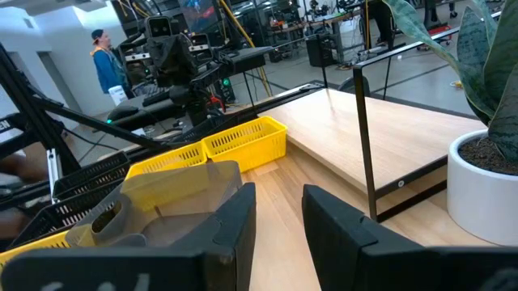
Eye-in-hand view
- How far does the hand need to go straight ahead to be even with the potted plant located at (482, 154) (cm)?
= 12.0
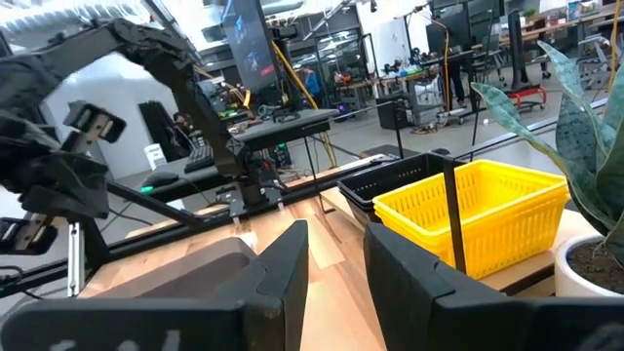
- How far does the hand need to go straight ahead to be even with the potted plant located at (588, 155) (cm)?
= 12.8
